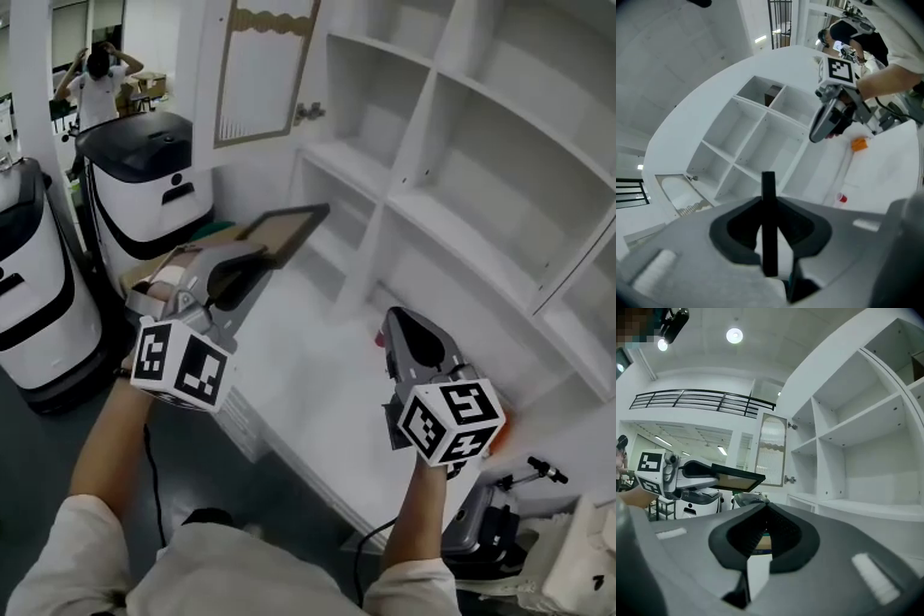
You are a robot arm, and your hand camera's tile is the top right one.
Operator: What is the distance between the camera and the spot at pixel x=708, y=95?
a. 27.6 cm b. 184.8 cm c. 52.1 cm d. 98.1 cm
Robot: d
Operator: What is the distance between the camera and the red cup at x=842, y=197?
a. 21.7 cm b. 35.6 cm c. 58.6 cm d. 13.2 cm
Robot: c
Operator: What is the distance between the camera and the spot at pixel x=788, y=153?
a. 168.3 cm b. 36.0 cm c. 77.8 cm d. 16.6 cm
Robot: c
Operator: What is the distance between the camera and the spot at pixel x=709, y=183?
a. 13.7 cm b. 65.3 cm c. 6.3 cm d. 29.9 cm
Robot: b
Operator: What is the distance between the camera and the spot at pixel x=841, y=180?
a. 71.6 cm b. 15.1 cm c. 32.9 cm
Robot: a
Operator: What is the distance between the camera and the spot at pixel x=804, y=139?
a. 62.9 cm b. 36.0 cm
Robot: a
